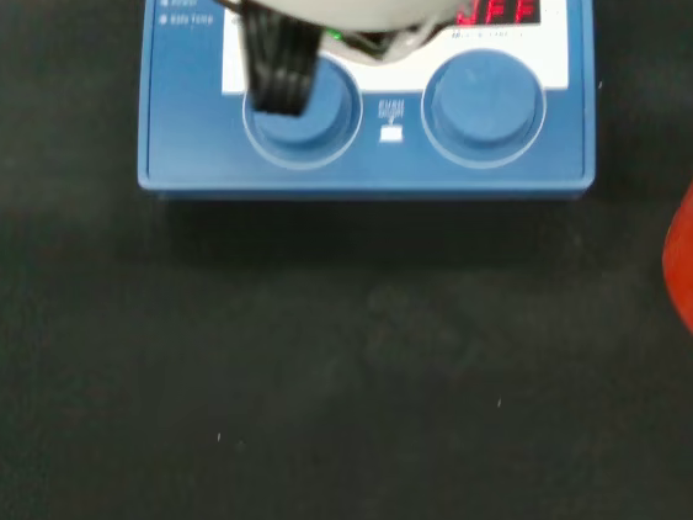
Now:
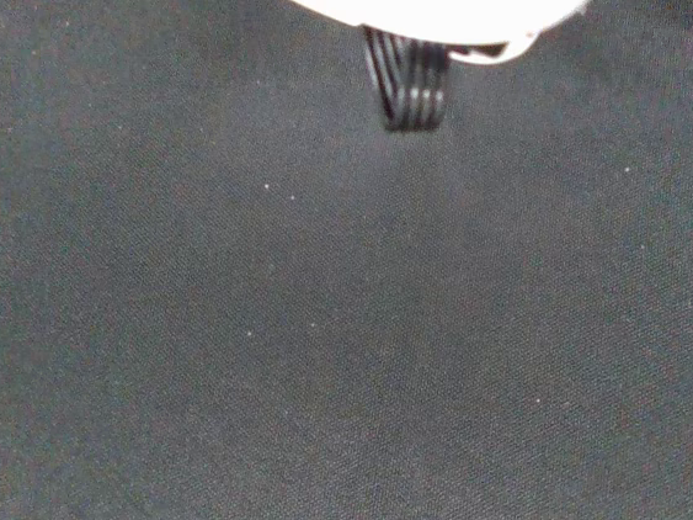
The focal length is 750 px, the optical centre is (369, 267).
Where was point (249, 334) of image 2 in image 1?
out of view
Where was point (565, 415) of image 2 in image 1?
out of view
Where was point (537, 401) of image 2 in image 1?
out of view
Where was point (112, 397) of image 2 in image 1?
out of view
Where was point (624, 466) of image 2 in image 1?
out of view
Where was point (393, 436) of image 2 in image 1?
out of view
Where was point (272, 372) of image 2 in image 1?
out of view
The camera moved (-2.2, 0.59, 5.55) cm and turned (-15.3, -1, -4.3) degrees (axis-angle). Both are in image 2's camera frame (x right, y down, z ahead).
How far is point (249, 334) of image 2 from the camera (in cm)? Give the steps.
Match in image 1: out of view, so can't triangulate
Estimated depth ~ 18.5 cm
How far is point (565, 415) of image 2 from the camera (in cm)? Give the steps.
Match in image 1: out of view, so can't triangulate
Estimated depth ~ 17.9 cm
